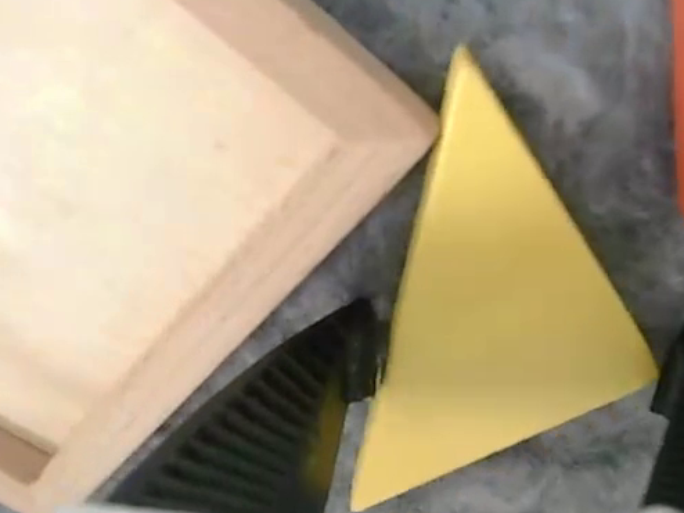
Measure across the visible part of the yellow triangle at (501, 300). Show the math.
Physical size ≈ 4.3 cm
Edges: (402, 277), (642, 334)
Size in pixels = √((642 − 402)² + (334 − 277)²) = 247 px
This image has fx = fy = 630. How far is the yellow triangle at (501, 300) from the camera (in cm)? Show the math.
Depth = focal length × physical size ÷ size in pixels = 630 × 4.3 ÷ 247 = 11.0 cm
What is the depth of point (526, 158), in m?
0.095
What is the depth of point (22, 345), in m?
0.123
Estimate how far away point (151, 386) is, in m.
0.122
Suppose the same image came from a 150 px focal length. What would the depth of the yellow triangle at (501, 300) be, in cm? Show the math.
Depth = focal length × physical size ÷ size in pixels = 150 × 4.3 ÷ 247 = 2.6 cm
